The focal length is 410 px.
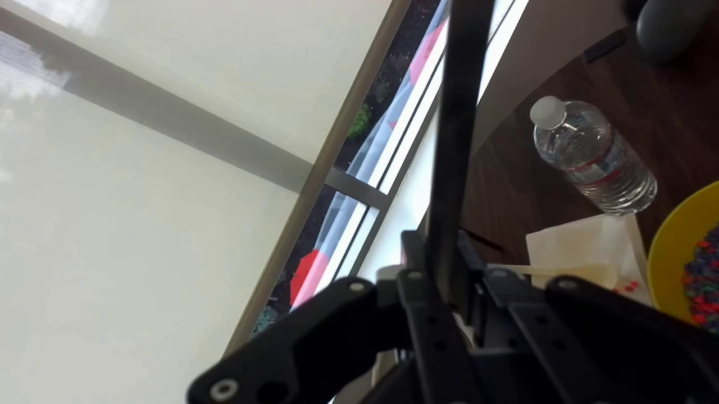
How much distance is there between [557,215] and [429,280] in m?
0.463

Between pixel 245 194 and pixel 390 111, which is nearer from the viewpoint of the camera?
pixel 245 194

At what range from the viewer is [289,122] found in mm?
838

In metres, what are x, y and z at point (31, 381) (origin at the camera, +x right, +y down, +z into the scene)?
(-0.600, 0.320, 0.746)

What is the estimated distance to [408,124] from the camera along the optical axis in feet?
3.714

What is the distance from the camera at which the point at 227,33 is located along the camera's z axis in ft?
2.394

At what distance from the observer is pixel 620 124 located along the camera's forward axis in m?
0.508

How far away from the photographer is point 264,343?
0.317 ft

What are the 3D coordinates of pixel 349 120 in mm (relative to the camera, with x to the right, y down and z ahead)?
(-29, -184, 902)

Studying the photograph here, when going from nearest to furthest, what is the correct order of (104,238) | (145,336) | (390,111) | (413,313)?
(413,313), (104,238), (145,336), (390,111)

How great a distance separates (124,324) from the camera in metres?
0.808

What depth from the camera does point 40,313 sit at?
2.384 feet

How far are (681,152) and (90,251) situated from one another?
0.895 meters

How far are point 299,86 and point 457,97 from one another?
755 mm

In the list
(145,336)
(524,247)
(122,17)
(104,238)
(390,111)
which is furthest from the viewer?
(390,111)

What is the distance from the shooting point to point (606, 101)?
1.754 feet

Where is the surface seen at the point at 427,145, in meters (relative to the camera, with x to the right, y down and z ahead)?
(0.169, -0.158, 1.082)

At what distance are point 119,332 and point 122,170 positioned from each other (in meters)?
0.327

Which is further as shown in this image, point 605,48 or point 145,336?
point 145,336

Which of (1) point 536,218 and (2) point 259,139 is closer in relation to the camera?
(1) point 536,218

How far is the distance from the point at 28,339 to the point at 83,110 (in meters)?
0.418

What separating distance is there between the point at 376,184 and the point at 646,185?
75.0 cm

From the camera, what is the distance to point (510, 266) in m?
0.543
